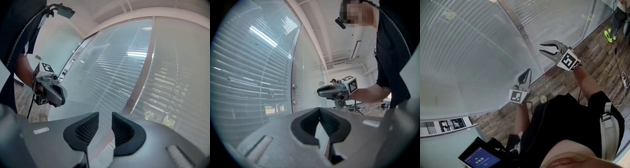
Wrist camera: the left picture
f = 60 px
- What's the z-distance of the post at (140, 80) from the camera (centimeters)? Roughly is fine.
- Roughly 24 cm from the viewpoint.
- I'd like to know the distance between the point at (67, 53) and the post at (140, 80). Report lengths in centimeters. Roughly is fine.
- Somewhere around 196 cm.
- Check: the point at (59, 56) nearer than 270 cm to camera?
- yes
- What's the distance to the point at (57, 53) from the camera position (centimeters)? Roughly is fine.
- Looks like 124 cm.
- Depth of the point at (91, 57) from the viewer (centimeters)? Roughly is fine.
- Somewhere near 65 cm.
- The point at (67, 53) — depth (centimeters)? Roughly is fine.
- Roughly 144 cm from the viewpoint.
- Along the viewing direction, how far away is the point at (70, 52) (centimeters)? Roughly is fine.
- About 147 cm.
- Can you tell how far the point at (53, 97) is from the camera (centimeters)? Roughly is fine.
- I'd estimate 13 cm.
